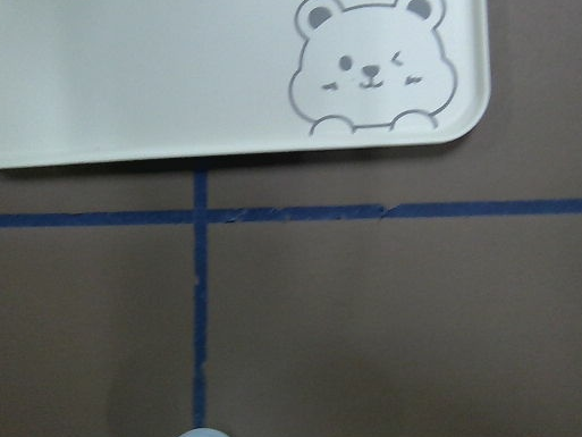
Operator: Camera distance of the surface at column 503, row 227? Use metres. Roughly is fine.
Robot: 0.35m.
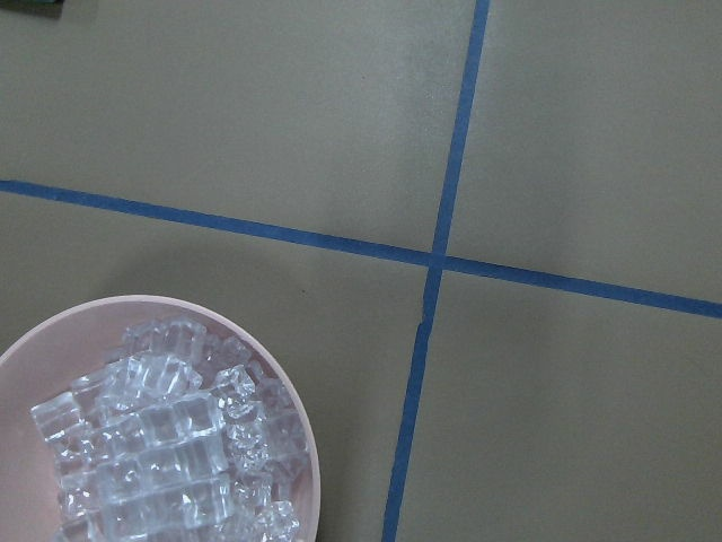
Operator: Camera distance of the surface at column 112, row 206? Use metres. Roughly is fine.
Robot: 0.39m.
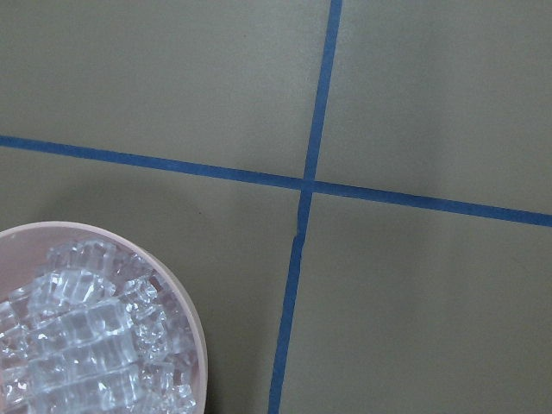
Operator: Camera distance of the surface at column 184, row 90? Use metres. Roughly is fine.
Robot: 0.36m.
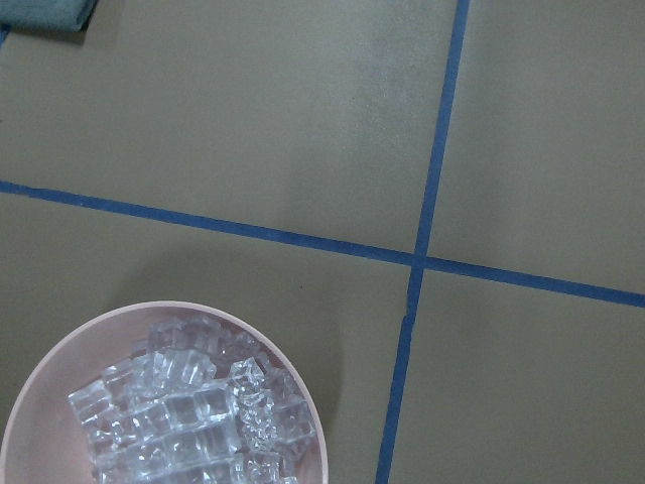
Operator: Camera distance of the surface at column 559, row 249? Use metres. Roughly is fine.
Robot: 0.37m.
